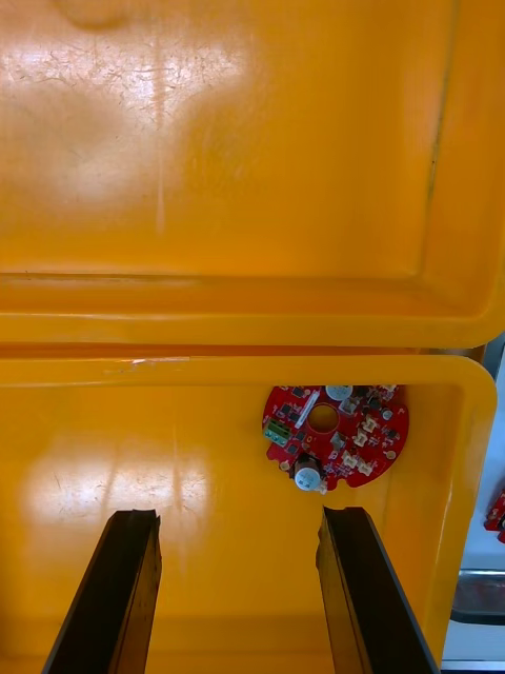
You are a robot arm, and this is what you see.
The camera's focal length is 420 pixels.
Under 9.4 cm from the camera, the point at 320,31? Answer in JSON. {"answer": false}
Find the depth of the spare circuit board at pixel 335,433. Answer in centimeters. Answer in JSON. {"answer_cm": 26.4}
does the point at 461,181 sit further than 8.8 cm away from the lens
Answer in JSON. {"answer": true}
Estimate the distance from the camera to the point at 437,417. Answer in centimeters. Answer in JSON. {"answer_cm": 22.5}
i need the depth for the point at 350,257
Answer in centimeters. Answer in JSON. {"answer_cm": 24.2}
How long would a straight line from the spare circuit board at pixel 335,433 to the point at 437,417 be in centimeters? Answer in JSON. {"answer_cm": 6.4}
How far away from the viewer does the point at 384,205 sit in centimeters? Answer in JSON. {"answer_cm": 23.4}
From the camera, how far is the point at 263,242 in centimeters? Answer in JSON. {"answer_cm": 23.9}
